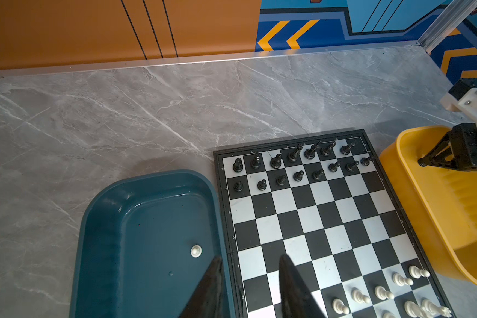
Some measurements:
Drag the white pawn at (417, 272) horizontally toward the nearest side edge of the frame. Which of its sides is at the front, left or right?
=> Right
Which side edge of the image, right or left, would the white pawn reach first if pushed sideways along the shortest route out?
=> Right
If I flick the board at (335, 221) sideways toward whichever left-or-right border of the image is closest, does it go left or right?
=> Right
